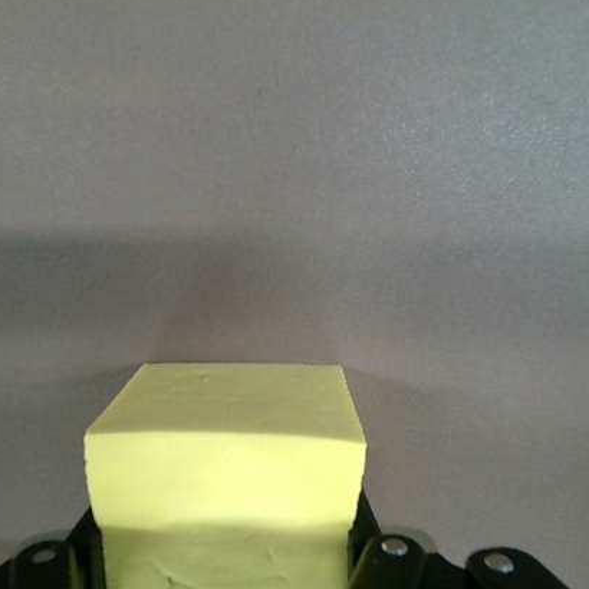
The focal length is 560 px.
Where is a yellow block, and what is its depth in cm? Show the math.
Location: (224, 469)
Edge pixels: (91, 499), (356, 499)
Size in the image = 356 - 91 = 265 px
Physical size: about 5.9 cm
Distance = focal length * physical size / size in the image = 560 * 5.9 / 265 = 12.5 cm
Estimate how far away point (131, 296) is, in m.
0.174
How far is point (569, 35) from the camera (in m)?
0.159
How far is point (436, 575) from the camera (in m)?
0.111
